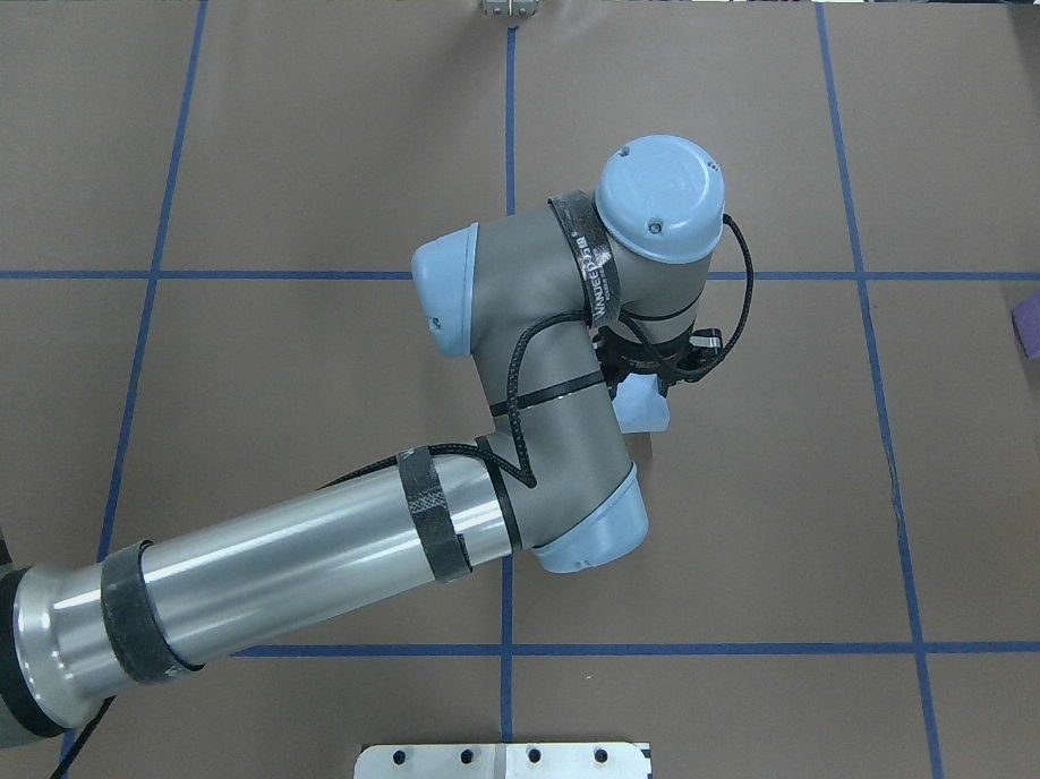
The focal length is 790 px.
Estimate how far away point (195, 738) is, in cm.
72.9
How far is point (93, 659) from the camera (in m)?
0.43
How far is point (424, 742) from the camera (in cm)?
71.9
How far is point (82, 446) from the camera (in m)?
0.82
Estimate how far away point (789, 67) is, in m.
1.01
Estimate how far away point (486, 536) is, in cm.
46.4
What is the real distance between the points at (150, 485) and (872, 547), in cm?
73.5
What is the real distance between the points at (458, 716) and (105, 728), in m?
0.33
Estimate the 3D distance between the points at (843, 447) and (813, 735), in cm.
28.2
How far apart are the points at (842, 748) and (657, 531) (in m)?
0.26
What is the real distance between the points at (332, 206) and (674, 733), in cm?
67.3
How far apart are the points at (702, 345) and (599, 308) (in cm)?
21.4
